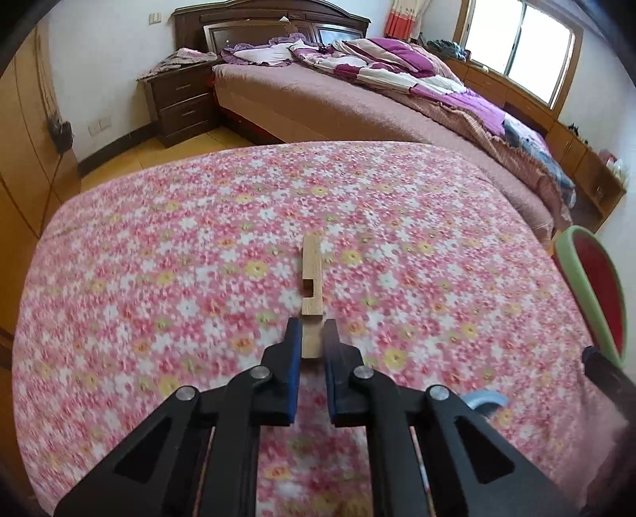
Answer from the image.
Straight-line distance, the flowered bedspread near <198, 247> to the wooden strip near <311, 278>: 7.9 centimeters.
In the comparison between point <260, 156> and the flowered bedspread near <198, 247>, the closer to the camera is the flowered bedspread near <198, 247>.
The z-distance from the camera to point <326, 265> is 15.1 centimeters.
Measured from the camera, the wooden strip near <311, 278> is 13.9 centimeters away.
